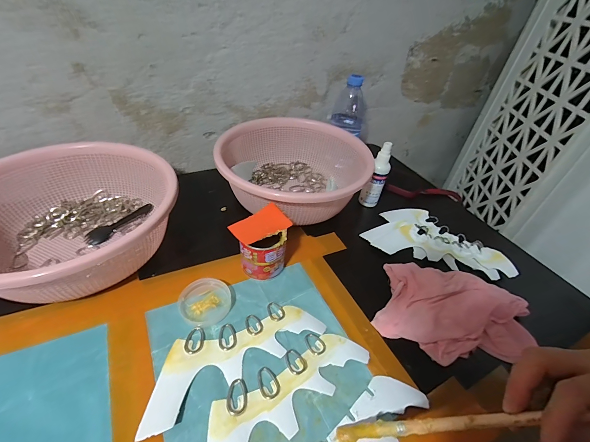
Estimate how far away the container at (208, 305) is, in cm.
37.9
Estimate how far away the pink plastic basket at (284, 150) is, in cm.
54.3
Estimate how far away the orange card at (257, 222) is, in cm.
40.2
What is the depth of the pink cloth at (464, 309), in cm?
38.1
